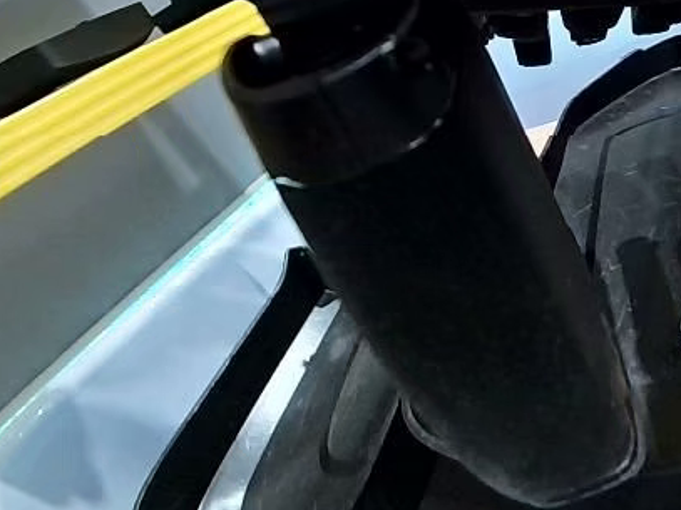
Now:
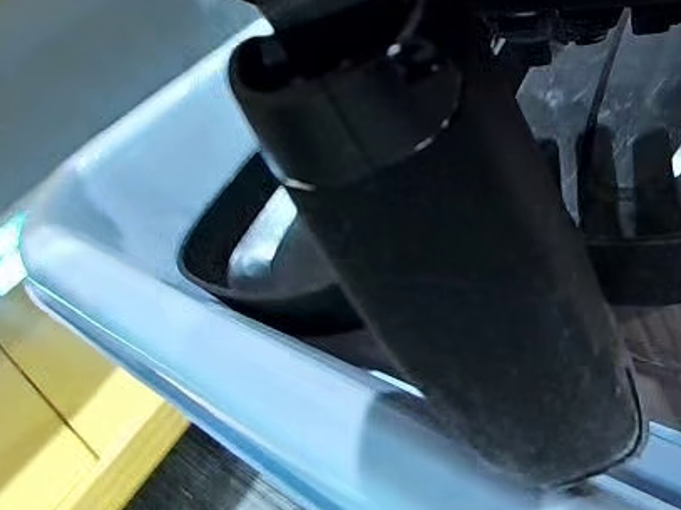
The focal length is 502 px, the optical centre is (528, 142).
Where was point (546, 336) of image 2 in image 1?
on the gripper
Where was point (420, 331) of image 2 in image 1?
on the gripper
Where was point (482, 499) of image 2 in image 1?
out of view
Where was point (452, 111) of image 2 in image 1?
on the gripper
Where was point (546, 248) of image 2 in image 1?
on the gripper
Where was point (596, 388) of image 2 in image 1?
on the gripper
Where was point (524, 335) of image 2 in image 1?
on the gripper
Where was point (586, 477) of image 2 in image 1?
on the gripper
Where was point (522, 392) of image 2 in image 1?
on the gripper
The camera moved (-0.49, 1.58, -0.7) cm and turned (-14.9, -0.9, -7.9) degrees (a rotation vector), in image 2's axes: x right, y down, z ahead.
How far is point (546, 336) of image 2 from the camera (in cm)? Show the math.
Match in image 1: it moves with the camera, so can't triangulate
Estimated depth ≈ 6.3 cm
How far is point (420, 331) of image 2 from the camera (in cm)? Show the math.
Match in image 1: it moves with the camera, so can't triangulate
Estimated depth ≈ 6.0 cm
